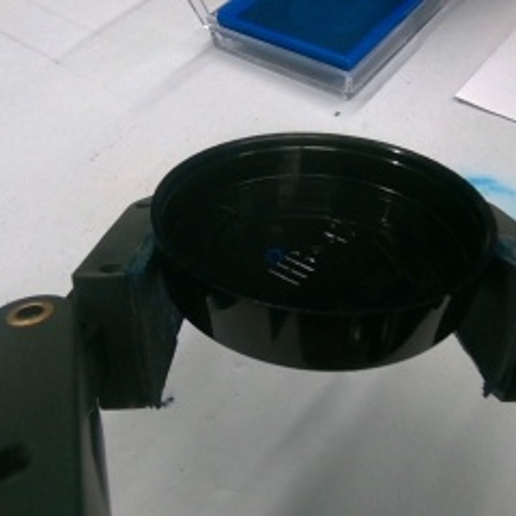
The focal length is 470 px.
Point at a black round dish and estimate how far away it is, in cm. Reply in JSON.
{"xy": [325, 233], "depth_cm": 11.6}
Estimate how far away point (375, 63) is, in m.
0.214
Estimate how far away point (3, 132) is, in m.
0.231
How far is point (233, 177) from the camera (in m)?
0.116
